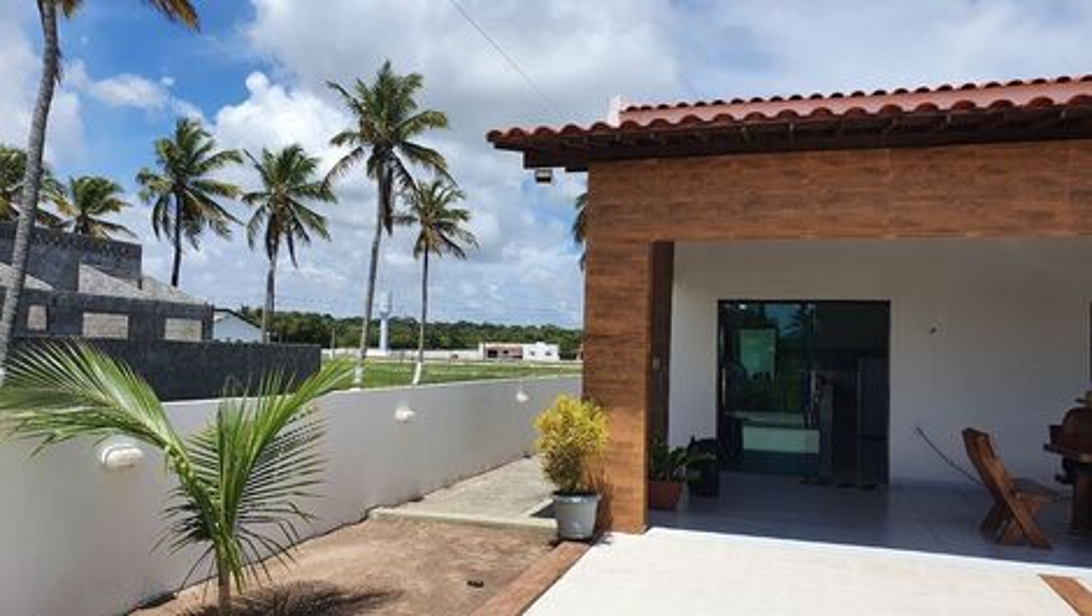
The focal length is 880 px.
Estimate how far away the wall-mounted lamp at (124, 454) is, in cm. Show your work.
Edges: (98, 458), (144, 452)
Real size ≈ 28.6 cm
Size in the image = sqrt((144 - 98)^2 + (458 - 452)^2) = 46 px
Distance from the camera = focal length * real size / size in the image = 880 * 28.6 / 46 = 547.1 cm
